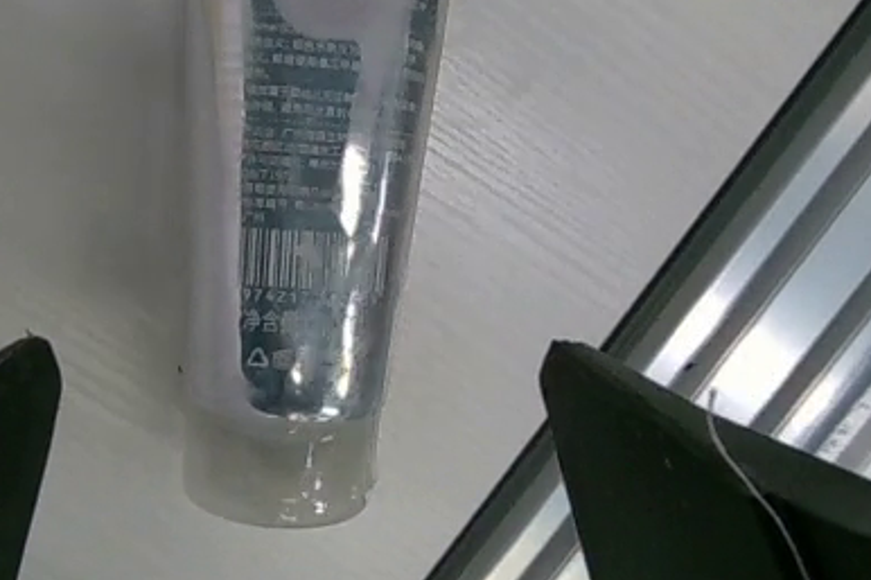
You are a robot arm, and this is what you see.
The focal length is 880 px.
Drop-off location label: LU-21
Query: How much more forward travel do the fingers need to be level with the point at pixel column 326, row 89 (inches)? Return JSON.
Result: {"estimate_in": 3.0}
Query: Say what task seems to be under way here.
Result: Picking up a plastic tube
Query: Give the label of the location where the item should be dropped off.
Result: LU-21
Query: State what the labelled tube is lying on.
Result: A pale, whitish surface
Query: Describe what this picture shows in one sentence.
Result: A translucent plastic tube with a dark blue-grey label and a barcode lies on a pale surface between two dark gripper fingers, with a grooved metal strip at the right.
